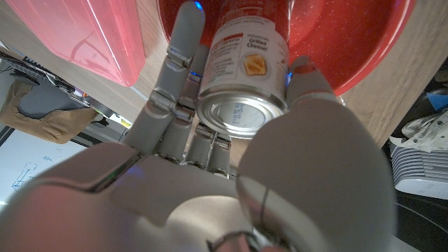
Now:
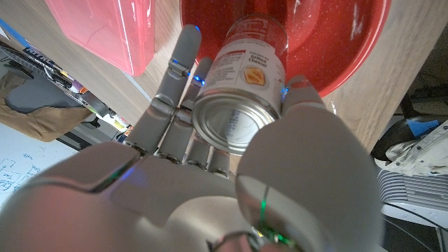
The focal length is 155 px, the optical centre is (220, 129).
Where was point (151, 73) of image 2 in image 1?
[146, 77]
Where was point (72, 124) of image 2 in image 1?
[83, 124]
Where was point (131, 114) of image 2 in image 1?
[133, 114]
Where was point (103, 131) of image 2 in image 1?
[113, 129]
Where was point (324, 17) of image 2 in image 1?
[329, 8]
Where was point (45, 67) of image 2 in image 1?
[47, 74]
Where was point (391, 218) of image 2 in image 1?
[406, 194]
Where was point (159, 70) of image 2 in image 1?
[154, 74]
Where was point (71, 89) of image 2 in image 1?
[75, 93]
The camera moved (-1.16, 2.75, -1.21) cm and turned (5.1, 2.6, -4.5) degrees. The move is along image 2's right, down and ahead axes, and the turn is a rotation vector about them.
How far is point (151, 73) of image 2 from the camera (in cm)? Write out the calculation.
Same point in image 1: (146, 77)
Lens distortion: small
Without the rotation = (146, 77) rotated by (-5.1, -2.6, 4.5) degrees = (143, 85)
Shift in y = 85 - 73 = 12 px
Pixels from centre = 85 - 129 = -44 px
Depth = (focal length * move down - pixels from centre * move ahead) / shift = (155 * 2.75 - (-44) * (-1.21)) / 12 = (426.25 - 53.24) / 12 = 373.01 / 12 = 31.1 cm
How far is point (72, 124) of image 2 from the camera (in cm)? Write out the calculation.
Same point in image 1: (83, 124)
Lens distortion: small
Without the rotation = (83, 124) rotated by (-5.1, -2.6, 4.5) degrees = (71, 126)
Shift in y = 126 - 124 = 2 px, too small to triangulate
Depth by eye ≈ 147.0 cm
